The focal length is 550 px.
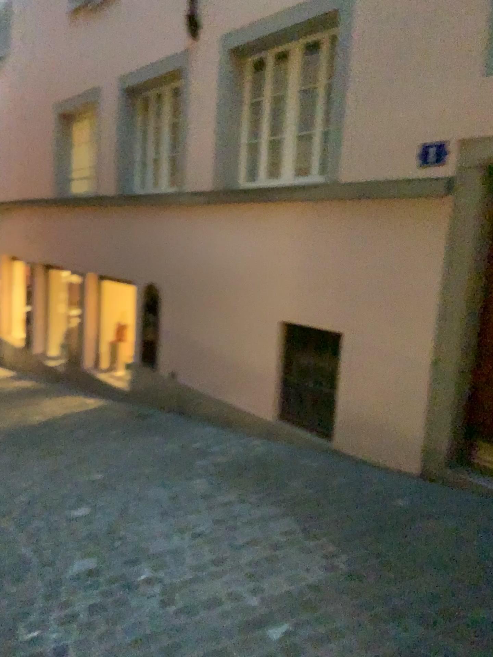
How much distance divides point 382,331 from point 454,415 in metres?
0.78

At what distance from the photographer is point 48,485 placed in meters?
3.93

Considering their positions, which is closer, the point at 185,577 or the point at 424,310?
the point at 185,577

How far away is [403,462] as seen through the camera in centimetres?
399

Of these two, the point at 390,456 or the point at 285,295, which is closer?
the point at 390,456

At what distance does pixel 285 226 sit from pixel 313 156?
67 cm

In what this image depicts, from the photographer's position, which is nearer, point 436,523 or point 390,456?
point 436,523

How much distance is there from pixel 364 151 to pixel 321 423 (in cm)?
222

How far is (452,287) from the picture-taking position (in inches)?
145

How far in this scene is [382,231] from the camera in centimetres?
409

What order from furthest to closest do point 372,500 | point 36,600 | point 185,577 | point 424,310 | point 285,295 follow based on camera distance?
point 285,295 > point 424,310 > point 372,500 > point 185,577 > point 36,600

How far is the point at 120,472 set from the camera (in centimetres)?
417

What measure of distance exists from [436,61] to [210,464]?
10.9 ft

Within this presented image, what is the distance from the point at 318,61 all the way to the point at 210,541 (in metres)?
3.96

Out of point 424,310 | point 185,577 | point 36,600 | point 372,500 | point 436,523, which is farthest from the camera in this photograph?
point 424,310

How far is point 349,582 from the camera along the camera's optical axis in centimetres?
252

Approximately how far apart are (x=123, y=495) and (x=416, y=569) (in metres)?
1.94

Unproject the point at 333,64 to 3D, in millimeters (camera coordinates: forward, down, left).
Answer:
(4570, -2132, -732)

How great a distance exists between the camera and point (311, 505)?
345 cm

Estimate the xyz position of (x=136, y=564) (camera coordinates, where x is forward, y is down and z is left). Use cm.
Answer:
(272, 120, 54)

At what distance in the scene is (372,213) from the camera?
4.16 meters

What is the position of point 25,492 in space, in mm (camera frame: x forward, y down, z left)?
(3795, 1180, 1513)

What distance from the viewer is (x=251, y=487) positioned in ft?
12.4
